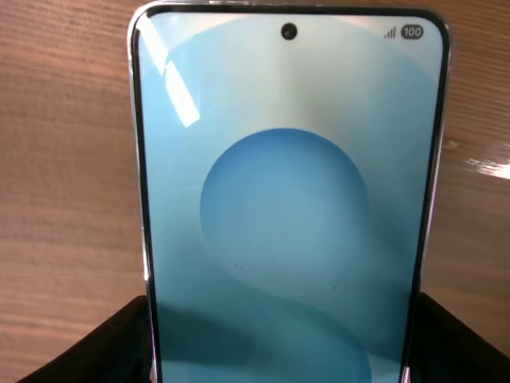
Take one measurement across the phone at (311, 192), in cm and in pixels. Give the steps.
Physical span ≈ 7.3 cm
Edges: (140, 192), (432, 192)
Apparent span = 432 - 140 = 292 px
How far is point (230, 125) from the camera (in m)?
0.081
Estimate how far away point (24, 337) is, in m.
0.198
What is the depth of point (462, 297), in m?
0.210
